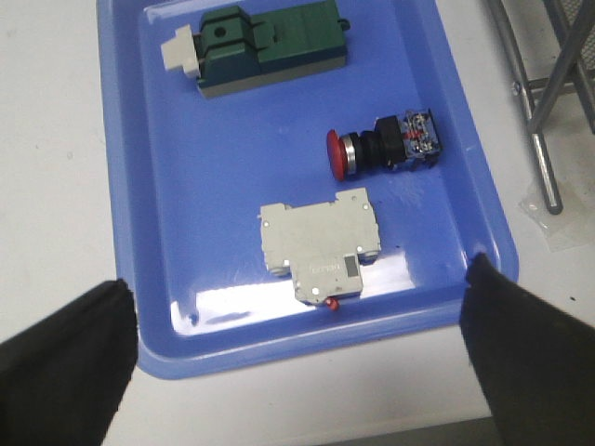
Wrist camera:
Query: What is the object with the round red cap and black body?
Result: It looks like a red push-button switch.
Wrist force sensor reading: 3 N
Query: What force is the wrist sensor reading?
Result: It reads 3 N.
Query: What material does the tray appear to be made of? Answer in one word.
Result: Plastic
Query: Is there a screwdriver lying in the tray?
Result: No, there isn't one.
Query: depth of the flat blue plastic tray @ (149,232)
Give it in inches.
Result: 13.3
